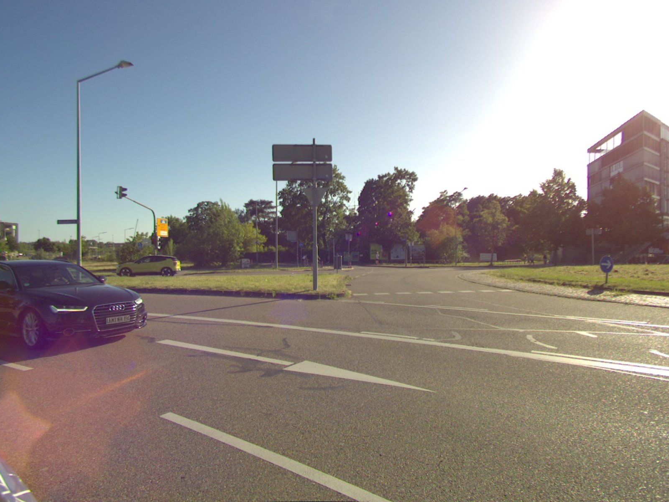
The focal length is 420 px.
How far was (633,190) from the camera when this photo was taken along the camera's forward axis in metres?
57.4

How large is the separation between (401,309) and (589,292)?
6.76 meters

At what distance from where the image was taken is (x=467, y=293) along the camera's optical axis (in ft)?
45.4

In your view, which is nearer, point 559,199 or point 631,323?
point 631,323

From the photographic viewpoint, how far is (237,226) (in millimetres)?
46335

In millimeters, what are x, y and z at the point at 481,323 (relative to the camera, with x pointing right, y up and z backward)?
(2846, -1381, -8245)

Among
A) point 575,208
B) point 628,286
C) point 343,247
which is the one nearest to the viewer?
point 628,286

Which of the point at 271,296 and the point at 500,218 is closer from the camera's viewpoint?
the point at 271,296

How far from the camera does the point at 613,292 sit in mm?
12813

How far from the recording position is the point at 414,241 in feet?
246

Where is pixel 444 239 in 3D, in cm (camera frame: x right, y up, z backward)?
(1971, 197, -7590)

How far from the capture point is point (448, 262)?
211 feet

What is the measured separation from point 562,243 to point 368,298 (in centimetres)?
5416

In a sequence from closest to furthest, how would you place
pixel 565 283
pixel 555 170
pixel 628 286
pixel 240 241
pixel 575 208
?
pixel 628 286 < pixel 565 283 < pixel 240 241 < pixel 575 208 < pixel 555 170

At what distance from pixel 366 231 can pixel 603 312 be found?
59322mm

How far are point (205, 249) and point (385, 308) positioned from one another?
3534 centimetres

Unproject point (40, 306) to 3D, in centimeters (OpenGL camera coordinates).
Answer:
(-516, -94, -712)

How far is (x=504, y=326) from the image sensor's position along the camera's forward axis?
800 cm

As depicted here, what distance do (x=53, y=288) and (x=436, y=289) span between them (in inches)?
482

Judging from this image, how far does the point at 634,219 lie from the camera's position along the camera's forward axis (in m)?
57.3

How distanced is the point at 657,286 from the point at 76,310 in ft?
49.9

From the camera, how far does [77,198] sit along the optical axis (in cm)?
1948

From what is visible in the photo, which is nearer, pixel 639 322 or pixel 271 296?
pixel 639 322
